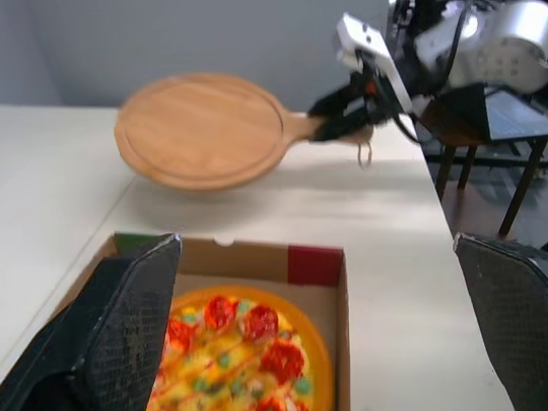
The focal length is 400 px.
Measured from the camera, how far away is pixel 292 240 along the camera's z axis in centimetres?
41.6

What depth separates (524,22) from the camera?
1.056 feet

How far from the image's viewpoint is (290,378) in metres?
0.279

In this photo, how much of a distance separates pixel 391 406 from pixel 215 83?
403 millimetres

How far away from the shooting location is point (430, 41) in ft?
1.224

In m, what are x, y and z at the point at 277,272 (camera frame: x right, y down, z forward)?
(0.004, 0.060, 0.362)

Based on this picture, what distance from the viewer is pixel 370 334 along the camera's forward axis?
1.050ft

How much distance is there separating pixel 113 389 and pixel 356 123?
381 millimetres

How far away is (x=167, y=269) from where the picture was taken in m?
0.093

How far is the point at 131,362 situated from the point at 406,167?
50.0cm

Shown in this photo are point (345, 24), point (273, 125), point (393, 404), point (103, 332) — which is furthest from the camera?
point (273, 125)

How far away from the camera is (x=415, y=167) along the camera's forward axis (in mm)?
522

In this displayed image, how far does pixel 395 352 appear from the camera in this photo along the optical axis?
0.307 m

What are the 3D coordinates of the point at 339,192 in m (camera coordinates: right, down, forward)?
(0.079, -0.016, 0.482)

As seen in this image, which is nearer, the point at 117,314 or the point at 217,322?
the point at 117,314

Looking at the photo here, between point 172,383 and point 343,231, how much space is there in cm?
22.6

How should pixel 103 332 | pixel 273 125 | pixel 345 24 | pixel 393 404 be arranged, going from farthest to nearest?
pixel 273 125 > pixel 345 24 > pixel 393 404 > pixel 103 332

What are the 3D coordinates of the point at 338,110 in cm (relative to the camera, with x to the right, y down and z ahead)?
(7.3, -10.8, 45.2)

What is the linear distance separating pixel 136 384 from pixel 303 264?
11.20 inches

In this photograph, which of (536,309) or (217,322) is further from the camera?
(217,322)

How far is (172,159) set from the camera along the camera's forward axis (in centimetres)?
41.5

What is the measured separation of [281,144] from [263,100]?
8.1 cm

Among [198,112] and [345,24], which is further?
[198,112]
